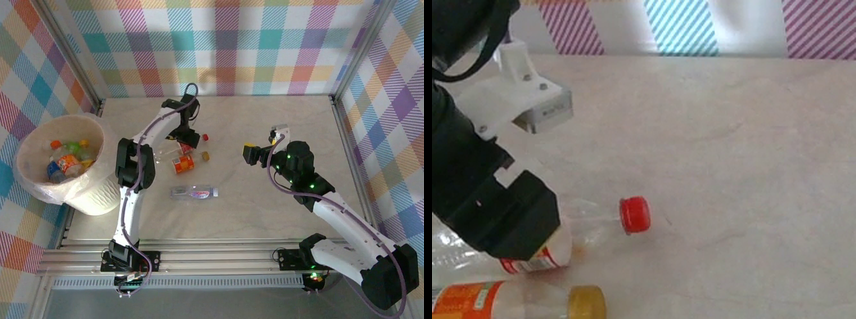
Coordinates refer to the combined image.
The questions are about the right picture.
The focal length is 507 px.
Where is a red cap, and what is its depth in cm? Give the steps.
Location: (634, 215)
Endpoints: (631, 198), (639, 233)
Apparent span = √((639 − 631)² + (233 − 198)²) = 36 px
Real span ≈ 2.9 cm
Distance from the camera = focal length × real span ÷ apparent span = 507 × 2.9 ÷ 36 = 40.8 cm
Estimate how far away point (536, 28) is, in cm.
74.7
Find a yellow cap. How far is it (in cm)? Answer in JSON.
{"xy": [586, 311], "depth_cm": 36.3}
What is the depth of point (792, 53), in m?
0.588
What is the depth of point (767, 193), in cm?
44.7
